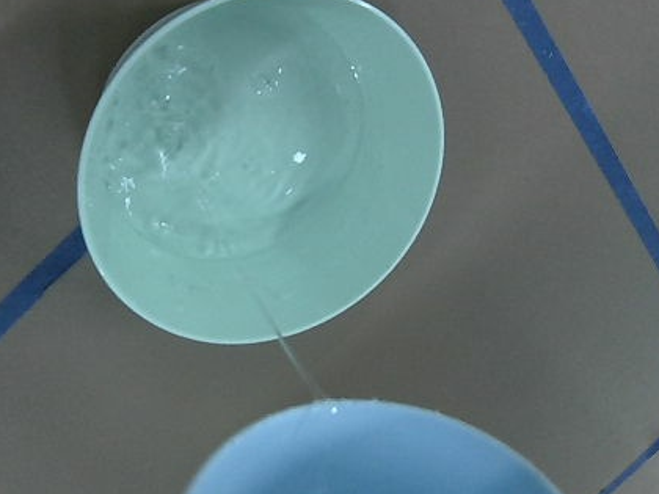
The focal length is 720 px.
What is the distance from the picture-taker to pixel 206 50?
9.21 inches

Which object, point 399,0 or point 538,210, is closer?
point 399,0

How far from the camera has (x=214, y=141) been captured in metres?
0.254

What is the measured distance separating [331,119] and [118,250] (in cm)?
9.1

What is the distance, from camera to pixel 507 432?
40.9 centimetres

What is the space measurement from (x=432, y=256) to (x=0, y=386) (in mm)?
186

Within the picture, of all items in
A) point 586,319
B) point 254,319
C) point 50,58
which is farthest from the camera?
point 586,319

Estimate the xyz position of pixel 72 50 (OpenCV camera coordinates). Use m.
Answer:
(-0.081, -0.062, 0.225)

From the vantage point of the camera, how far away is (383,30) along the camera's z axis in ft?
0.718

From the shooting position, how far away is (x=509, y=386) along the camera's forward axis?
1.282 ft

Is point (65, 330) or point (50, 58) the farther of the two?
point (65, 330)

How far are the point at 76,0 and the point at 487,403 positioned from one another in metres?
0.285

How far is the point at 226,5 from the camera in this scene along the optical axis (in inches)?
8.52

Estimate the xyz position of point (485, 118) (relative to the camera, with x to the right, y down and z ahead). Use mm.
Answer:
(65, -54, 304)

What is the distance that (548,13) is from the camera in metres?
0.292

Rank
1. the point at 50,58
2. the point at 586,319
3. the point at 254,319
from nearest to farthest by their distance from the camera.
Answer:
1. the point at 50,58
2. the point at 254,319
3. the point at 586,319

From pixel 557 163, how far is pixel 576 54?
5.0cm

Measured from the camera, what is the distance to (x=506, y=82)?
30.0cm

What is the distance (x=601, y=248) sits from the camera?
0.370m

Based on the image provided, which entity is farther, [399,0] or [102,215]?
[399,0]

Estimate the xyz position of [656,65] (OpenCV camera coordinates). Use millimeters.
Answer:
(146, -82, 329)

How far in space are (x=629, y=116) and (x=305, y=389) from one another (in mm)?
194

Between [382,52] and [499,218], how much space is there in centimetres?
12.8
